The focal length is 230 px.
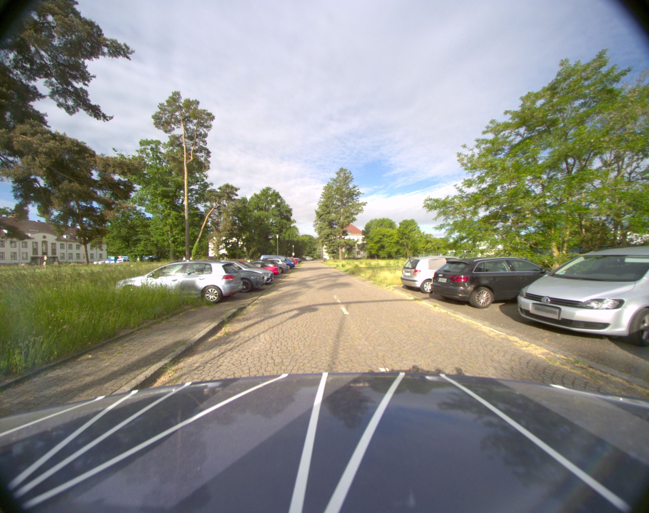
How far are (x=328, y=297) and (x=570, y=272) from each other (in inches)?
268

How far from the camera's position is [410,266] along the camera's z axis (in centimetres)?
1035

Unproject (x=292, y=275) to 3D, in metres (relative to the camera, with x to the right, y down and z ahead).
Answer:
(-3.25, 1.56, 22.10)

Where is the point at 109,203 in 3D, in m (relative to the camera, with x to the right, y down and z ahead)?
(-7.63, -1.94, 8.02)

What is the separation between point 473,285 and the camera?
6.47 metres

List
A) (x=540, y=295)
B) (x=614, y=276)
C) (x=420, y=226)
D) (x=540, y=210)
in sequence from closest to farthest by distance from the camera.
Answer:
1. (x=540, y=295)
2. (x=614, y=276)
3. (x=540, y=210)
4. (x=420, y=226)

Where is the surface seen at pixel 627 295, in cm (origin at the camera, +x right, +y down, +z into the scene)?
(501, 60, 378)

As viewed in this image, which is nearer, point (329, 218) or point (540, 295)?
point (540, 295)

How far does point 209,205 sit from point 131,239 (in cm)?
3285

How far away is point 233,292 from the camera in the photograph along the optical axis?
813 cm

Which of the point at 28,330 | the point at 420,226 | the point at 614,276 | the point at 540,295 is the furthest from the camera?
the point at 420,226

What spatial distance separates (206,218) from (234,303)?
50.4 metres

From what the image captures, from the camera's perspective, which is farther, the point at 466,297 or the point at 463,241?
the point at 463,241

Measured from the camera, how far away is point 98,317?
436 cm

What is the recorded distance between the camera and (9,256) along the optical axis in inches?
2860

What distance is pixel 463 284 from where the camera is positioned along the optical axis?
6595 mm

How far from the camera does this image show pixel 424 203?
13.0m

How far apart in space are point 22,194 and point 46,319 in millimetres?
9642

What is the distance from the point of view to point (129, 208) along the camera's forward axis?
26.9 feet

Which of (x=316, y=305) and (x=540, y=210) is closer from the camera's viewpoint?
(x=316, y=305)

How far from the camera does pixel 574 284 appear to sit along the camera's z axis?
15.2 ft

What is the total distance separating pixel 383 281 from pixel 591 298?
30.9 feet

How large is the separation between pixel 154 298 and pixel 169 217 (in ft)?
170
